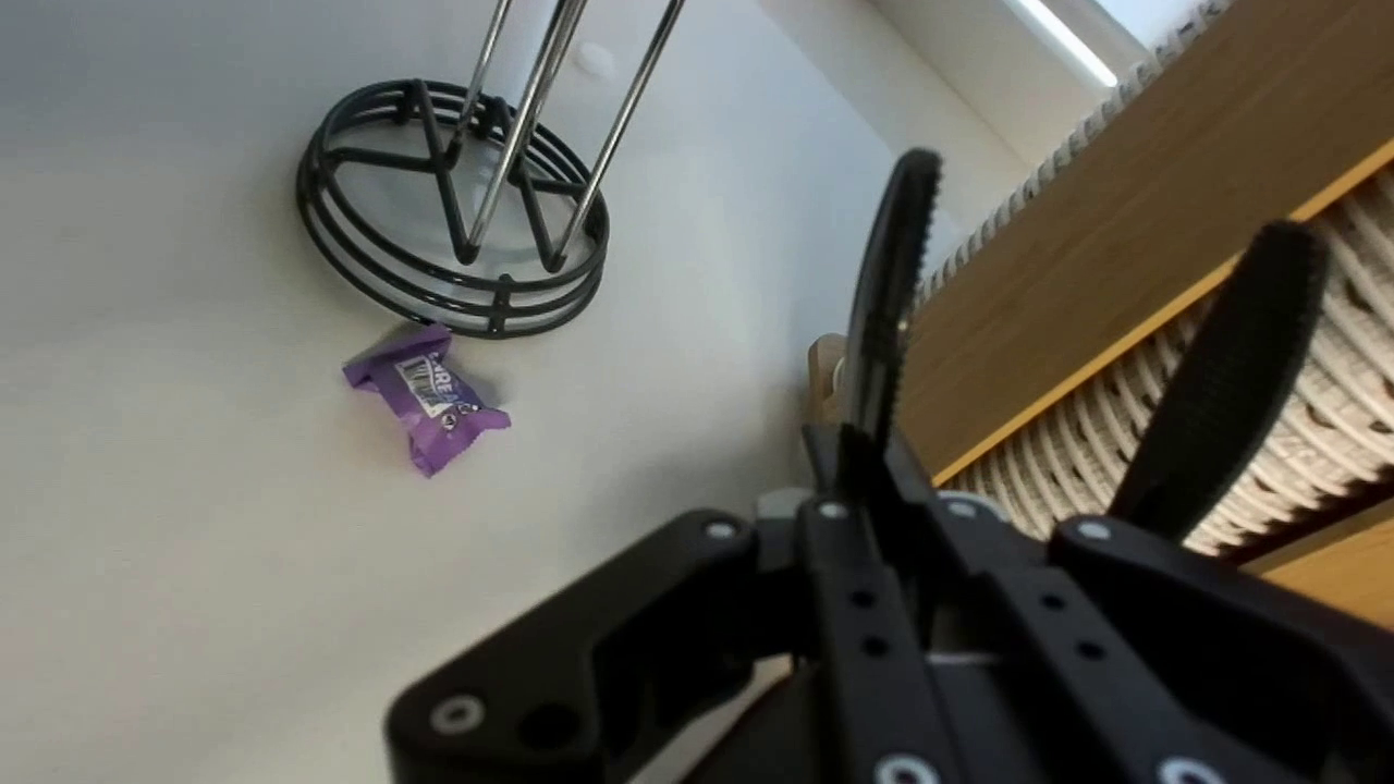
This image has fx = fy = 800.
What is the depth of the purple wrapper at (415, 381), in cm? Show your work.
Actual size ≈ 6.3 cm
Endpoints: (387, 341), (464, 450)
Apparent size = √((464 - 387)² + (450 - 341)²) = 133 px
Distance from the camera = focal length × actual size / apparent size = 800 × 6.3 / 133 = 37.9 cm
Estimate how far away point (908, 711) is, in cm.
7.7
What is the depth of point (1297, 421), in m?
0.253
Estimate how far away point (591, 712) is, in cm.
8.7
